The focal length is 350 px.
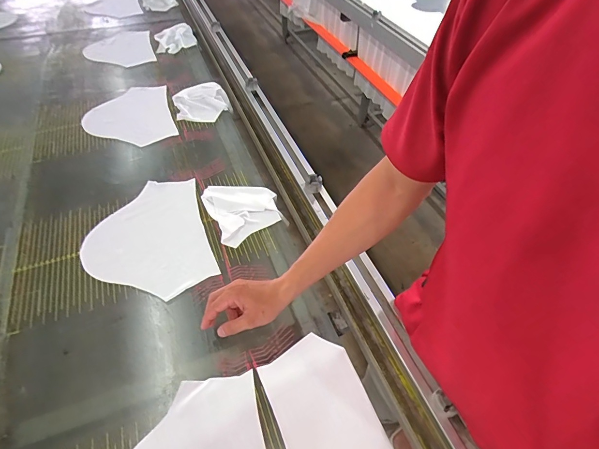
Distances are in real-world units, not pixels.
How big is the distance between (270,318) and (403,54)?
142.1 centimetres

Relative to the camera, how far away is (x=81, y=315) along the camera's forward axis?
611 mm

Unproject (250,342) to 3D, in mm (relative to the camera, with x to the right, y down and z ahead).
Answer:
(-86, 209, 617)

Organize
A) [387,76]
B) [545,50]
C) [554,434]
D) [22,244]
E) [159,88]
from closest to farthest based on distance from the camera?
[545,50]
[554,434]
[22,244]
[159,88]
[387,76]

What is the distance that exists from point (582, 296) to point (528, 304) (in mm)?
49

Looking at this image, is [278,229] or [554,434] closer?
[554,434]

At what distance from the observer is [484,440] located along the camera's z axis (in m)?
0.432

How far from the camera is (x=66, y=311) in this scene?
61.3cm

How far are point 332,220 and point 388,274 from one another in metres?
1.150

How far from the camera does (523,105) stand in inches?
8.92

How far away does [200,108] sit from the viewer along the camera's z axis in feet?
3.409

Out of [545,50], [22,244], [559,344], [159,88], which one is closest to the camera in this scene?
[545,50]

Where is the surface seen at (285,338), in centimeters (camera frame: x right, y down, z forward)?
(-2.4, 19.7, 60.3)

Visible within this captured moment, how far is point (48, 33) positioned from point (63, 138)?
0.672 metres

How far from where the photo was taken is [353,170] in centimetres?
210.0

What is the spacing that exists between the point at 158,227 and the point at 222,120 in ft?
1.372

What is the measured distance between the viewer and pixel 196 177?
0.848 m

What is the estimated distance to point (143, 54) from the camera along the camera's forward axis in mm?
1437

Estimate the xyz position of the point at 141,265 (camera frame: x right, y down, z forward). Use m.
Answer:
(-0.310, 0.081, 0.679)

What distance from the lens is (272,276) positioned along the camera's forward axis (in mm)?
689

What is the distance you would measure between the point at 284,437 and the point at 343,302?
25.5 cm

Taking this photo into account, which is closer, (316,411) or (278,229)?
(316,411)

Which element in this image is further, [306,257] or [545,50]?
[306,257]
